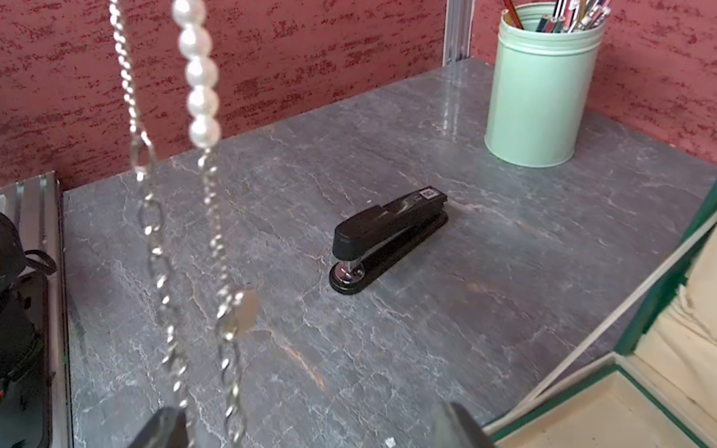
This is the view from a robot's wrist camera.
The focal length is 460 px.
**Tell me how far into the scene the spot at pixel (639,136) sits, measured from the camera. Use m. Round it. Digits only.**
0.63

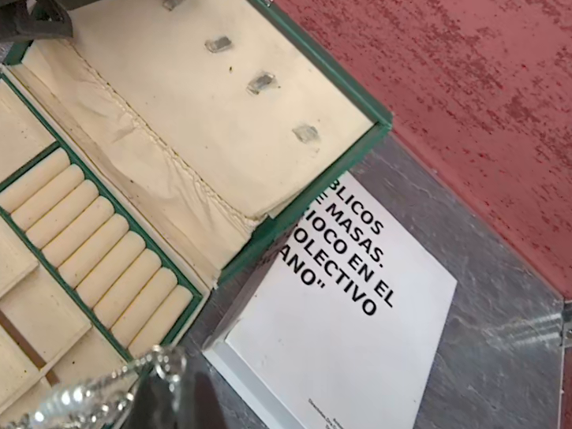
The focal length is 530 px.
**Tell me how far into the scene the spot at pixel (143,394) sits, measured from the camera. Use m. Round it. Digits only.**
0.09

